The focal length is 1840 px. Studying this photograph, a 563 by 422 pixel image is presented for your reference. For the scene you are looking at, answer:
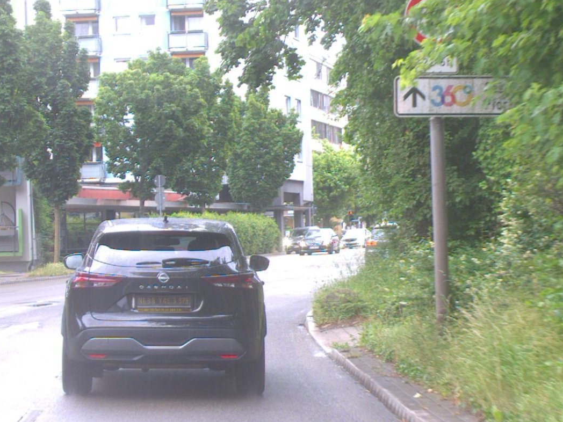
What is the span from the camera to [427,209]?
90.9 ft

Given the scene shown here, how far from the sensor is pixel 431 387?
16.6 meters

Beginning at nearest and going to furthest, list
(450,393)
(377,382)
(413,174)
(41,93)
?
1. (450,393)
2. (377,382)
3. (413,174)
4. (41,93)

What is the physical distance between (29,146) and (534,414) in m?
51.4

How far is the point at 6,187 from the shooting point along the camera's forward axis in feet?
203

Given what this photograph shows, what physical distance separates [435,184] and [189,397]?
13047 mm

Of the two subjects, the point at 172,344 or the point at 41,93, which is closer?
the point at 172,344

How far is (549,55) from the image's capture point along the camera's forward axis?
1465cm

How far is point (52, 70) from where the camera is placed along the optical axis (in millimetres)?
62806

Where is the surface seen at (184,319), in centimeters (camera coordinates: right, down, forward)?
(-81, 91, 1543)

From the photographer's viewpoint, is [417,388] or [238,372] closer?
[238,372]

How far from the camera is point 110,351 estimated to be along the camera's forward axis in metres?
15.3

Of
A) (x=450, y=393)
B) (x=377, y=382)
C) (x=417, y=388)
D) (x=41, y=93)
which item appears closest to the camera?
(x=450, y=393)

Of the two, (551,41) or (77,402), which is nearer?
(551,41)

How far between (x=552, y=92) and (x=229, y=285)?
314cm

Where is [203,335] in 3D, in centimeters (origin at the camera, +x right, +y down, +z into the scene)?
(-66, 104, 1545)

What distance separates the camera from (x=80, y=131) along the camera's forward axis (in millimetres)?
68891

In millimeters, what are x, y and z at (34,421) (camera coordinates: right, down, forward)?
(-2024, 1719, 15047)

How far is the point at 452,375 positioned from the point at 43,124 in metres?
48.1

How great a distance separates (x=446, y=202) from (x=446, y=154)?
0.74 meters

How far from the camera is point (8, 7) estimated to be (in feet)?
203

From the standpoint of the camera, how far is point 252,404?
1554cm

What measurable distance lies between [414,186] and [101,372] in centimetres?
1313
